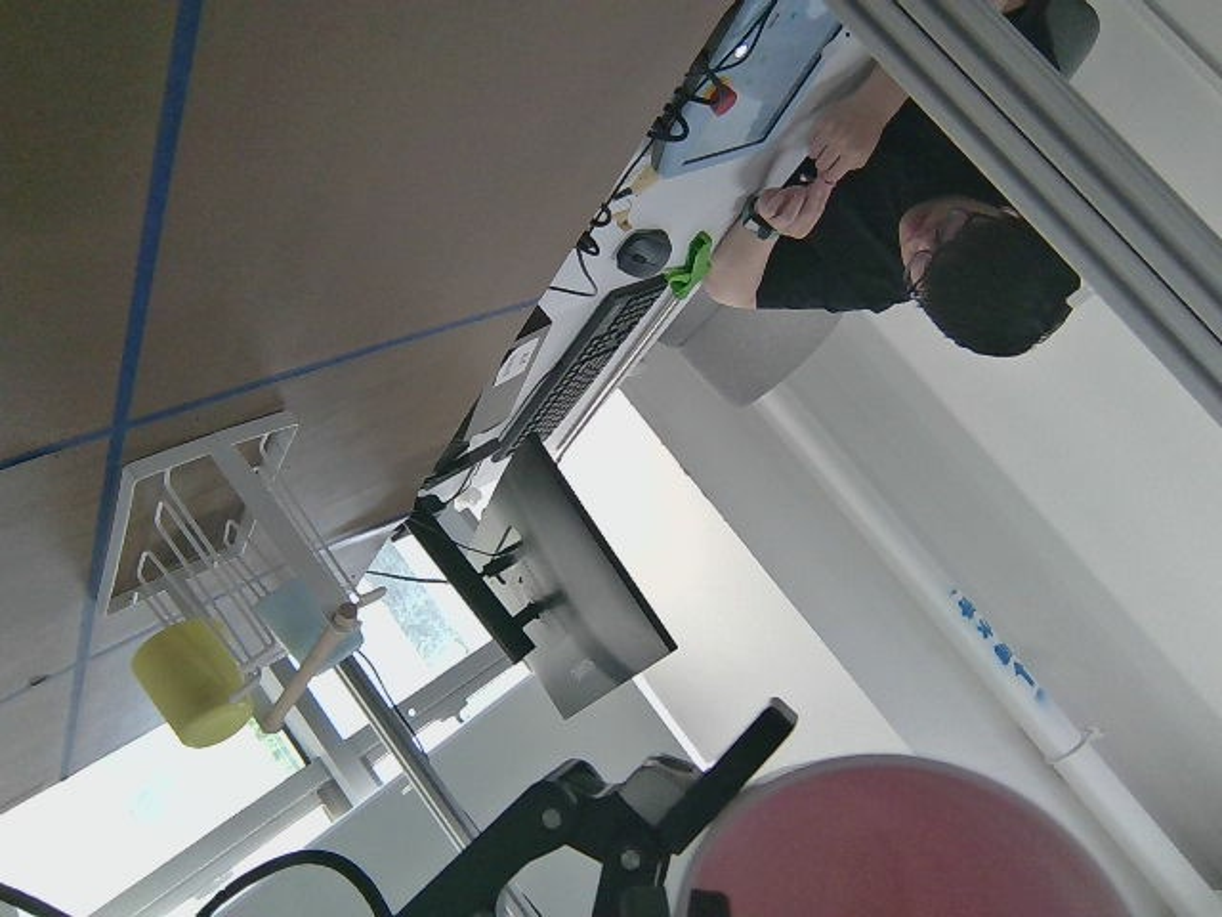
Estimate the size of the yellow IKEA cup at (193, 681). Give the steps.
True size ≈ 10.0 cm
Edges: (160, 631), (230, 736)
Apparent size = √((230 − 160)² + (736 − 631)²) = 126 px
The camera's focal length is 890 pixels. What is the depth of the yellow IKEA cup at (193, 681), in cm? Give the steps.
Depth = focal length × true size / apparent size = 890 × 10.0 / 126 = 70.6 cm
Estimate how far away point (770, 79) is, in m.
0.966
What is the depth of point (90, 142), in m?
0.378
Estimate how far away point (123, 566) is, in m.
0.726
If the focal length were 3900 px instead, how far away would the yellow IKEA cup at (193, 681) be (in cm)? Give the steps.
Depth = focal length × true size / apparent size = 3900 × 10.0 / 126 = 309.5 cm
